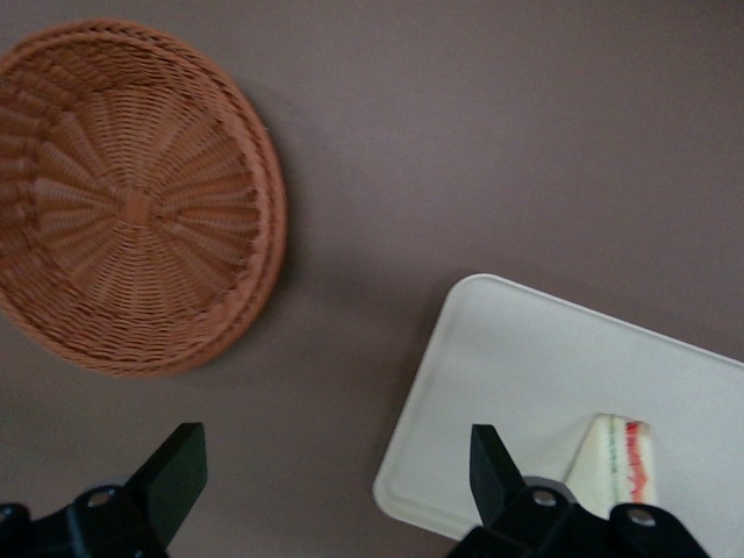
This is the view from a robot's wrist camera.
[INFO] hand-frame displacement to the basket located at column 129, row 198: Left 21 centimeters / up 9 centimeters / forward 27 centimeters.
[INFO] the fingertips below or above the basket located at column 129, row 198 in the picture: Below.
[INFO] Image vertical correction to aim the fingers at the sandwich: Down.
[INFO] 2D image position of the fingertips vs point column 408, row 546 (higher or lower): Higher.
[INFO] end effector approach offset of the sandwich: 22 centimeters.
